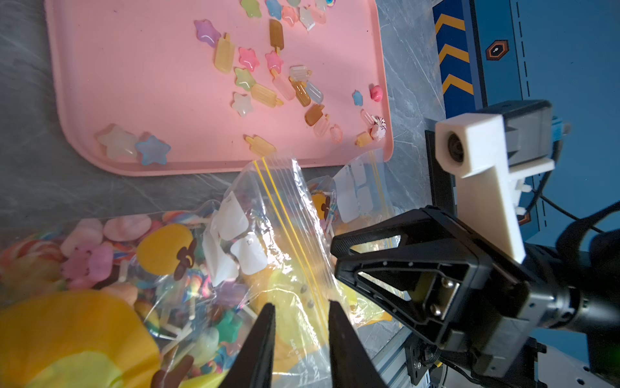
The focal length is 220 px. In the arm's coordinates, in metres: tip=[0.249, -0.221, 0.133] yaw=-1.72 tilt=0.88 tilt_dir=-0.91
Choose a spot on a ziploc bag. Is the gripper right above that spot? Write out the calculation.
Ziploc bag: at (265, 244)
Going straight down, the gripper lands at: (236, 279)
Gap right in the image ≈ 0.013 m
Gap up in the image ≈ 0.023 m
Image right, in the arm's axes = (cos(yaw), sin(yaw)) = (cos(-1.72), sin(-1.72)) = (-0.149, -0.989)
Image up, in the arm's axes = (-sin(yaw), cos(yaw)) = (0.989, -0.149)
Move = gap right · image right + gap up · image up = 0.013 · (-0.149, -0.989) + 0.023 · (0.989, -0.149) = (0.021, -0.016) m
Goal = tip + move = (0.249, -0.221) + (0.021, -0.016) = (0.270, -0.237) m
Distance to move = √(0.021² + (-0.016)²) = 0.026 m
Lined up (within 0.02 m)? 0.026 ≥ 0.02, so no
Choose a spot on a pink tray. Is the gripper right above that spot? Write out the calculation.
Pink tray: at (136, 76)
Going straight down, the gripper lands at: (236, 279)
Gap right in the image ≈ -0.063 m
Gap up in the image ≈ 0.137 m
Image right, in the arm's axes = (cos(yaw), sin(yaw)) = (cos(-1.72), sin(-1.72)) = (-0.149, -0.989)
Image up, in the arm's axes = (-sin(yaw), cos(yaw)) = (0.989, -0.149)
Move = gap right · image right + gap up · image up = -0.063 · (-0.149, -0.989) + 0.137 · (0.989, -0.149) = (0.145, 0.042) m
Goal = tip + move = (0.249, -0.221) + (0.145, 0.042) = (0.394, -0.179) m
Distance to move = √(0.145² + 0.042²) = 0.151 m
Lined up (within 0.02 m)? 0.151 ≥ 0.02, so no
